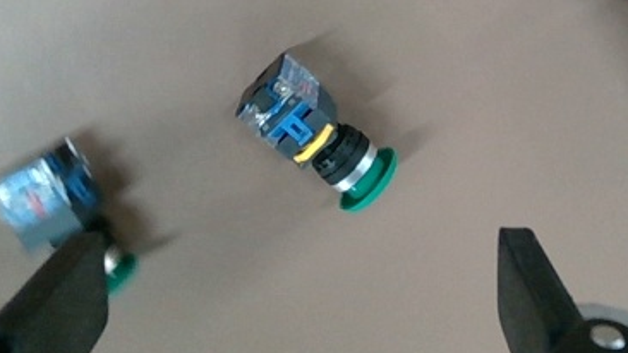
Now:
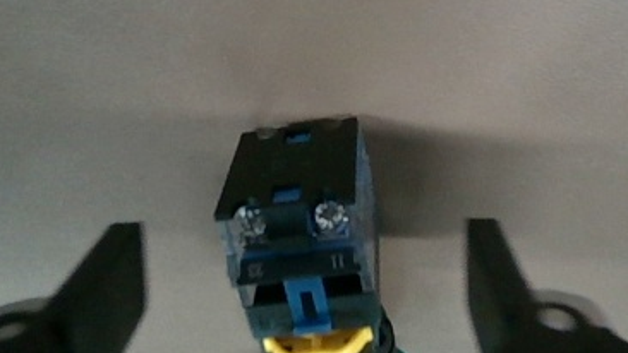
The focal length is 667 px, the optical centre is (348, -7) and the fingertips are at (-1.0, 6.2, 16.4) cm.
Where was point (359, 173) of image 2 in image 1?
[288, 68]
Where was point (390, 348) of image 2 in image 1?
[358, 137]
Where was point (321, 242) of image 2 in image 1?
[282, 99]
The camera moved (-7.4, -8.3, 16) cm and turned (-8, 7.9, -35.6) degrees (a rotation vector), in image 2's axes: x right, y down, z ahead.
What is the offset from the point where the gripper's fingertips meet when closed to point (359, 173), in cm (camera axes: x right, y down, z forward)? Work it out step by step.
In image 1: (288, 68)
Lens distortion: small
Corrected for the turn = (288, 68) rotated by (8, -7.9, 35.6) degrees = (194, -97)
Disparity in y = -97 − 173 = -270 px
Pixels from centre = -97 − (-7) = -90 px
Depth = (focal length × move down − pixels from centre × move ahead) ÷ disparity = (667 × (-8.3) − (-90) × 16) ÷ (-270) = (-5536.1 − (-1440)) ÷ (-270) = -4096.1 ÷ (-270) = 15.2 cm
Right of the camera = (x − centre x) × depth ÷ focal length = (359 − 348) × 15.2 ÷ 667 = 0.3 cm
Down from the camera = (y − centre y) × depth ÷ focal length = (173 − (-7)) × 15.2 ÷ 667 = 4.1 cm
Offset = (right, down, depth) − fingertips = (0.3, 4.1, 15.2) − (-1.0, 6.2, 16.4) = (1.3, -2.1, -1.2) cm
Between the fingers? no
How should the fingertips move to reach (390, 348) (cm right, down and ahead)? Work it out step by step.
In image 1: (358, 137)
Lens distortion: small
Corrected for the turn = (358, 137) rotated by (8, -7.9, 35.6) degrees = (214, 0)
Disparity in y = 0 − 348 = -348 px
Pixels from centre = 0 − (-7) = 7 px
Depth = (focal length × move down − pixels from centre × move ahead) ÷ disparity = (667 × (-8.3) − 7 × 16) ÷ (-348) = (-5536.1 − 112) ÷ (-348) = -5648.1 ÷ (-348) = 16.2 cm
Right of the camera = (x − centre x) × depth ÷ focal length = (390 − 348) × 16.2 ÷ 667 = 1.0 cm
Down from the camera = (y − centre y) × depth ÷ focal length = (348 − (-7)) × 16.2 ÷ 667 = 8.6 cm
Offset = (right, down, depth) − fingertips = (1.0, 8.6, 16.2) − (-1.0, 6.2, 16.4) = (2.0, 2.4, -0.2) cm
Between the fingers? no
